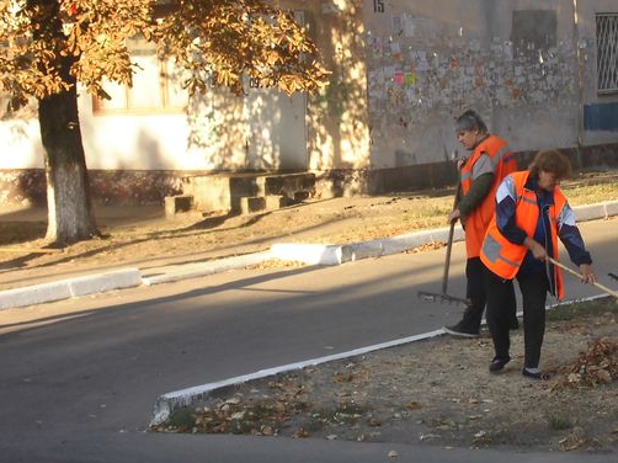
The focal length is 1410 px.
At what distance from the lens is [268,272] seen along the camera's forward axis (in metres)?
15.5

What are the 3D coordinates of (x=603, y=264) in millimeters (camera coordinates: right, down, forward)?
(3004, 333, 14251)

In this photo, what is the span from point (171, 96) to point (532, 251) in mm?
15802

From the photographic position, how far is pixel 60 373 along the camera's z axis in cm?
1060

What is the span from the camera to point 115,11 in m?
16.0

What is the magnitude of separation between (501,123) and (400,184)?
2849 mm

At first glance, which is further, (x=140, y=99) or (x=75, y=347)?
(x=140, y=99)

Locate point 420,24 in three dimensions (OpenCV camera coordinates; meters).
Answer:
(1.77, -3.31, 22.48)

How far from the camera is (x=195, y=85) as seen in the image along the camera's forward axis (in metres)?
18.0

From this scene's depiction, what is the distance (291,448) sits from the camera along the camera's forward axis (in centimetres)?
789

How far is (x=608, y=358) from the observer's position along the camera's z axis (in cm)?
887

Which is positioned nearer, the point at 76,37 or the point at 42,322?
the point at 42,322

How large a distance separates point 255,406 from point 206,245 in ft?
31.0

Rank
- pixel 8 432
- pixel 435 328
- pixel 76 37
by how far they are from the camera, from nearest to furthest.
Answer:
pixel 8 432 < pixel 435 328 < pixel 76 37

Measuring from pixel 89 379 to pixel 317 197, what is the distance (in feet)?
39.2

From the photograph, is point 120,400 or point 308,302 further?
point 308,302

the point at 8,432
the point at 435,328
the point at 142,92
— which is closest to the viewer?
the point at 8,432

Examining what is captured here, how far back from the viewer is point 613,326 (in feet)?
34.6

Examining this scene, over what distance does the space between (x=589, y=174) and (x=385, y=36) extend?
5.21m

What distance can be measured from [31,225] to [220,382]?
13.3 meters

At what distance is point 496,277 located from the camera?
8.99 m

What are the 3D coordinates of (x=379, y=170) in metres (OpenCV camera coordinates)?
(1.10, -0.95, 21.95)

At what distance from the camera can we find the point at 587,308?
1143 cm
